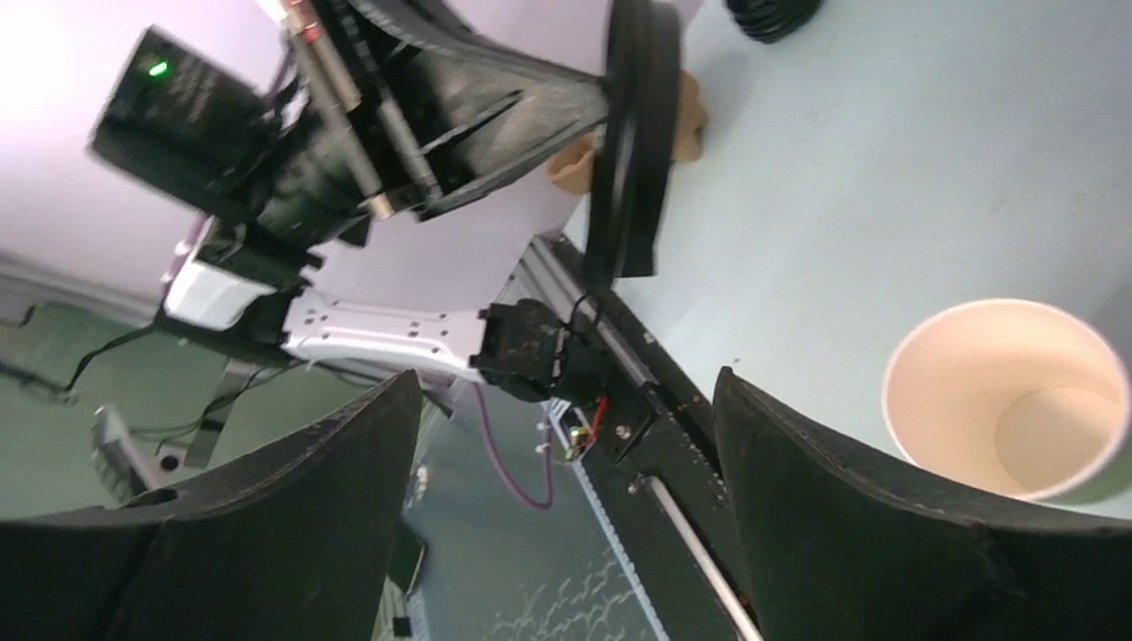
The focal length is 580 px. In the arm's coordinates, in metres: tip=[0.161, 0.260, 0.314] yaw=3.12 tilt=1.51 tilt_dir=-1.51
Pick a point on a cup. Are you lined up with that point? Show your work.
Cup: at (1004, 397)
Where the gripper would land if it went straight down: (1003, 541)
Offset right in the picture ~ 0.032 m
Offset up in the picture ~ 0.070 m
Picture right, in the arm's axes = (cos(yaw), sin(yaw)) = (cos(3.12), sin(3.12)) = (-1.000, 0.022)
Picture up, in the arm's axes = (-sin(yaw), cos(yaw)) = (-0.022, -1.000)
Move = offset right * picture right + offset up * picture up = 0.032 * (-1.000, 0.022) + 0.070 * (-0.022, -1.000) = (-0.034, -0.069) m
Goal = tip + move = (0.161, 0.260) + (-0.034, -0.069) = (0.127, 0.191) m
Distance to move = sqrt((-0.034)**2 + (-0.069)**2) = 0.077 m
Lined up (within 0.02 m)? 0.077 >= 0.02, so no
